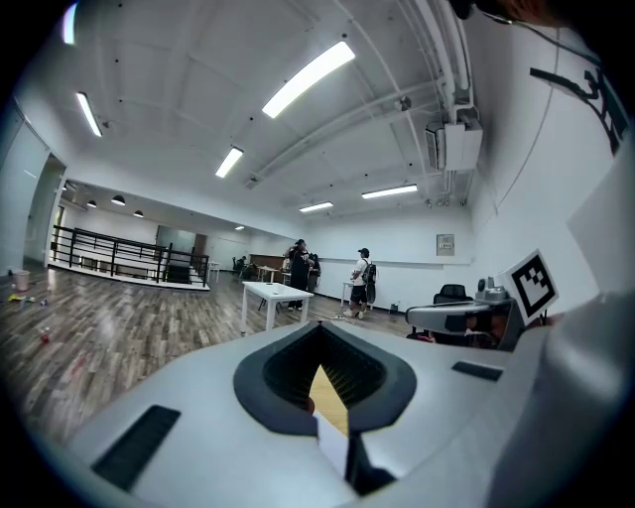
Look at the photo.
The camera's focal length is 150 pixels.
Is the point at (262, 214) less than 3 m out from the lens? No
Say which is nearer to the lens: the point at (271, 221) or the point at (367, 184). Answer in a sentence. In this photo, of the point at (271, 221) and the point at (367, 184), the one closer to the camera is the point at (367, 184).
Tell me how far into the scene the point at (321, 126) sits, measured from the camera. Answer in a sentence. Relative to the camera, the point at (321, 126) sits at a depth of 2.22 m.
